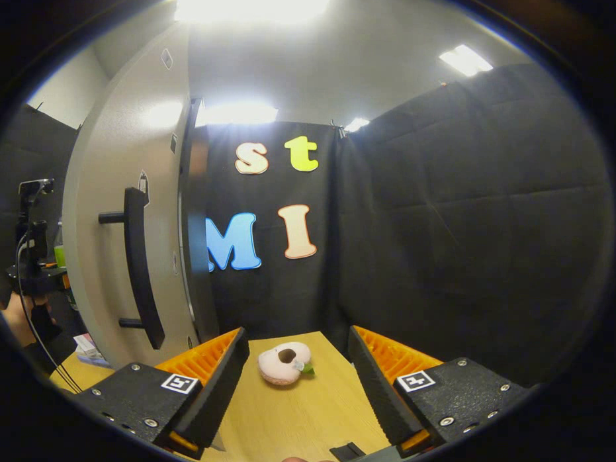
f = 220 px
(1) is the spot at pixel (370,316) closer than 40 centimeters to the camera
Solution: Nope.
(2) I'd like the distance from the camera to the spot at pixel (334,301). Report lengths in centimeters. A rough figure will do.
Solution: 106 centimeters.
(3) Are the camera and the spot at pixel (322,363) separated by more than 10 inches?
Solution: Yep.
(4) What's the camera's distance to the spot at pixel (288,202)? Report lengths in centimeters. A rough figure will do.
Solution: 112 centimeters.
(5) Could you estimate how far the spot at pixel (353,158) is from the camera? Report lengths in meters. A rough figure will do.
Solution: 1.15 meters.
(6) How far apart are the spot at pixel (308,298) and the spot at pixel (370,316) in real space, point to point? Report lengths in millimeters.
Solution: 329 millimeters.
